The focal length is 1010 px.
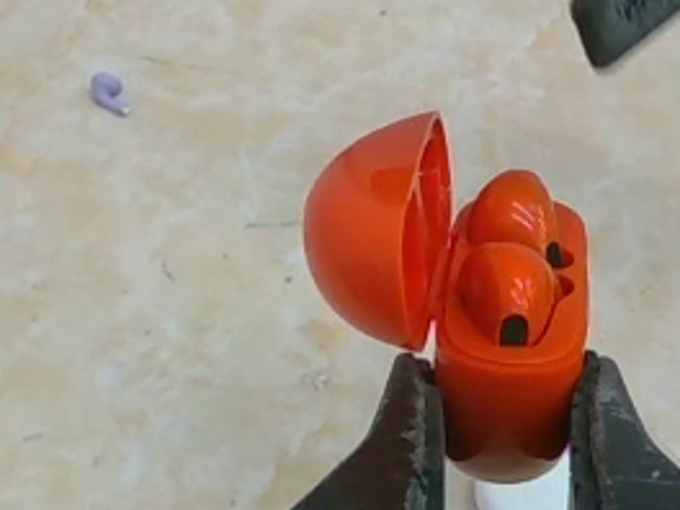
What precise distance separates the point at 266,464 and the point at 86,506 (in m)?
0.071

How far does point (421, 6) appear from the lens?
0.663m

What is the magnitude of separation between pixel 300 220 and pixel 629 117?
20.8cm

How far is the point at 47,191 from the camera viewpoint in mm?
547

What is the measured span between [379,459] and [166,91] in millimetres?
522

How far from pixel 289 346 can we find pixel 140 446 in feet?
0.256

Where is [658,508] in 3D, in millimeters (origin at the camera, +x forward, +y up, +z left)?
(86, -23, -28)

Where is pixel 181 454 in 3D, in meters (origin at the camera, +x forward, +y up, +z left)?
(0.433, -0.083, 0.064)

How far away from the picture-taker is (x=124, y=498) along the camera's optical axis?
420 mm

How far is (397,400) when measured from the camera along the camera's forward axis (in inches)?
4.92

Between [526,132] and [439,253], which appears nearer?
[439,253]

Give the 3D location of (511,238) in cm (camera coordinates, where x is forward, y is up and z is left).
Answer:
(14.3, 0.2, -2.5)

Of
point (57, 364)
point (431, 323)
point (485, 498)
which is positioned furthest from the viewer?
point (57, 364)

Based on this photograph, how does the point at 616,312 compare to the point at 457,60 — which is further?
the point at 457,60

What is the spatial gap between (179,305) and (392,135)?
14.16 inches

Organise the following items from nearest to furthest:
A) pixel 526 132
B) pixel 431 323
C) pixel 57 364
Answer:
pixel 431 323 → pixel 57 364 → pixel 526 132

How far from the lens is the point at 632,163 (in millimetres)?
551

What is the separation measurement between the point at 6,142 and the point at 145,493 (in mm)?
240

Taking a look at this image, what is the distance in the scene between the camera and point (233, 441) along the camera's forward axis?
0.436m

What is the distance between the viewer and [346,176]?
0.134m

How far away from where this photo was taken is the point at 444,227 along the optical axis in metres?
0.146

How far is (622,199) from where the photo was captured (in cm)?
53.0
